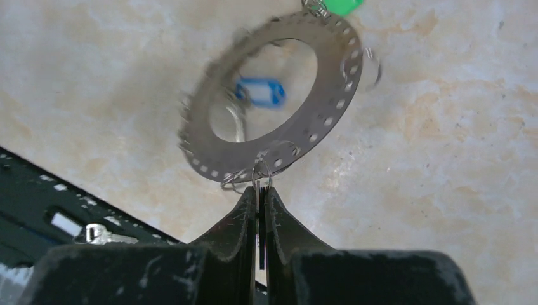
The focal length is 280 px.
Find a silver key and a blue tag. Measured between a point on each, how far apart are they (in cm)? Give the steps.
Silver key: pixel (99, 236), depth ≈ 27.5 cm
Blue tag: pixel (266, 91), depth ≈ 23.2 cm
Offset across the image ≈ 21.7 cm
Depth offset = 27.5 - 23.2 = 4.3 cm
Straight-line distance = sqrt(offset across the image^2 + depth offset^2) = sqrt(21.7^2 + 4.3^2) = 22.1 cm
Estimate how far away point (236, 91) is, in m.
0.239
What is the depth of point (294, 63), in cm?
23.2
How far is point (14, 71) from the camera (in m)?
0.253
